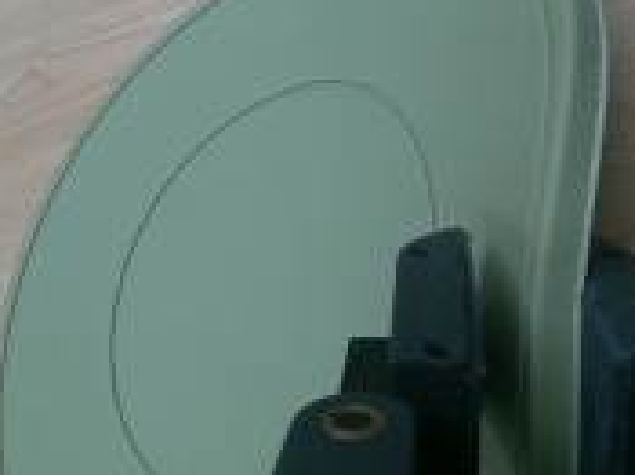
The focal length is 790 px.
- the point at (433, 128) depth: 0.13 metres.
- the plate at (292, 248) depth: 0.15 metres.
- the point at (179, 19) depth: 0.19 metres.
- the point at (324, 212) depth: 0.14 metres.
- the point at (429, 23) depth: 0.14 metres.
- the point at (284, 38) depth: 0.17 metres.
